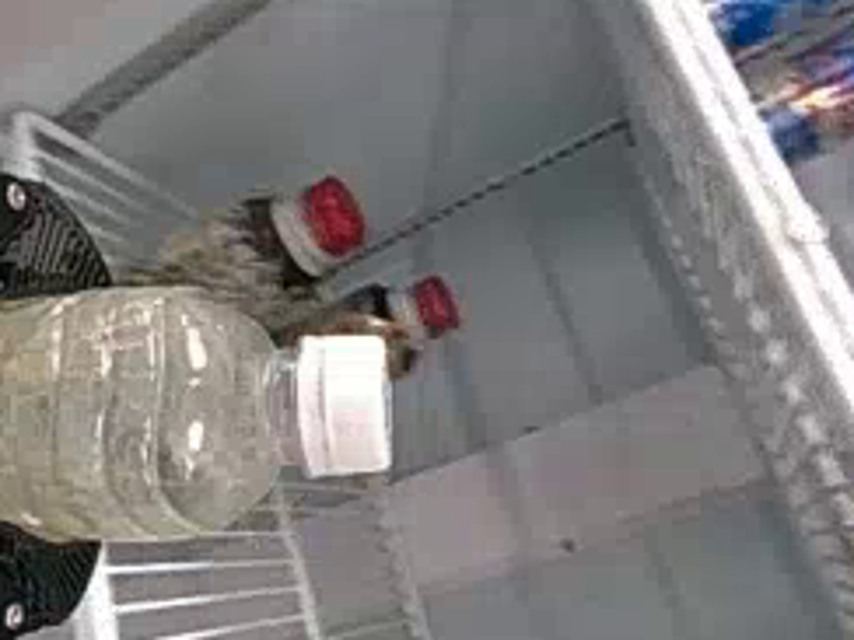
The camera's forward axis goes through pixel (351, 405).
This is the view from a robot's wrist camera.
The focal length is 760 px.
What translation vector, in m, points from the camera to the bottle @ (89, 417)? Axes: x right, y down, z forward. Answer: (-0.049, 0.002, 0.142)
